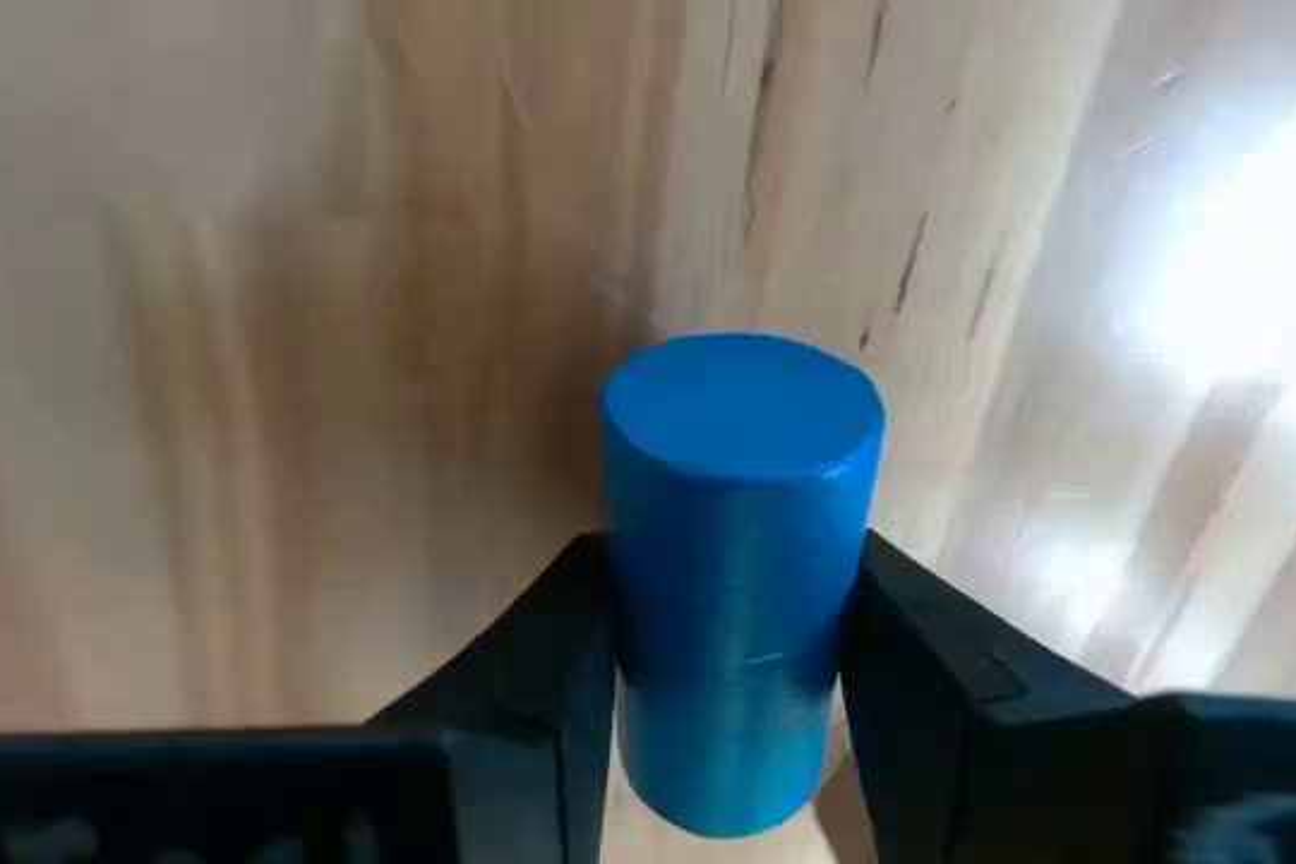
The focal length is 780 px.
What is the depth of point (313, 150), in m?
0.084
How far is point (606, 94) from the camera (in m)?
0.089
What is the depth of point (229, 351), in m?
0.092
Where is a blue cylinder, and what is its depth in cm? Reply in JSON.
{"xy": [742, 416], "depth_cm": 8.2}
